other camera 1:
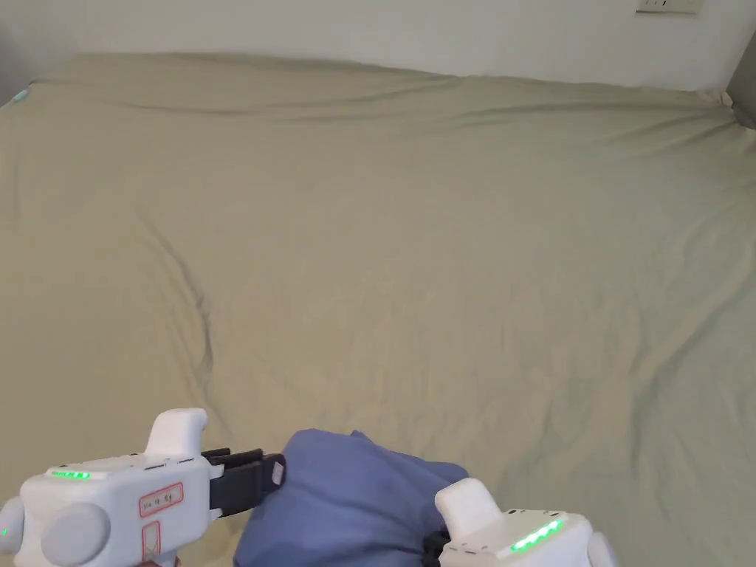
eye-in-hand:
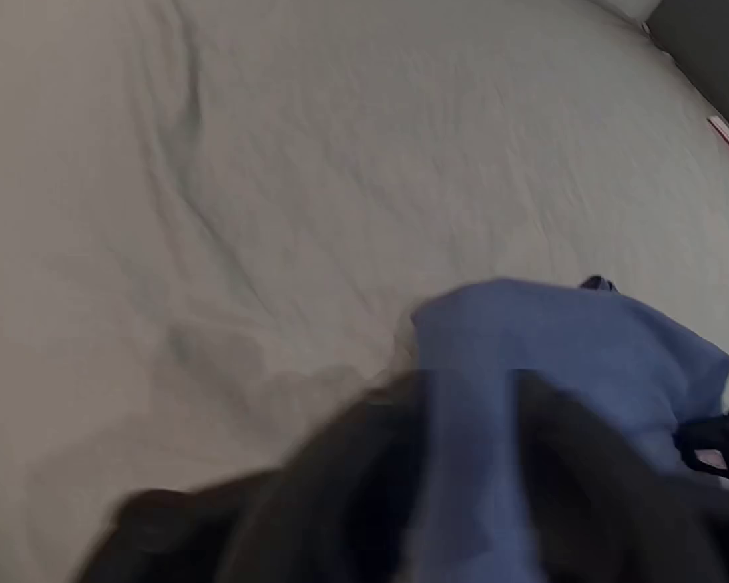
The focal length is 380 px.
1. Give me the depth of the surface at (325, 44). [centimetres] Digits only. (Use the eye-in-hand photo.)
29.7
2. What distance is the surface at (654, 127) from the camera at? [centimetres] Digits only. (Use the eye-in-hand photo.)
43.1
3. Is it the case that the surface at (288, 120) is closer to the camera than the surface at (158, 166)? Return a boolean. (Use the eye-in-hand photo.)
false
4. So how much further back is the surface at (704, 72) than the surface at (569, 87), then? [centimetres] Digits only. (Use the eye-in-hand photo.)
31.7
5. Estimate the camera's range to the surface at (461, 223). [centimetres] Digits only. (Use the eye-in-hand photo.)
24.2
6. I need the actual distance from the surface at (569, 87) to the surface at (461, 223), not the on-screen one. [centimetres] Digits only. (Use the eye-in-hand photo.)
33.8
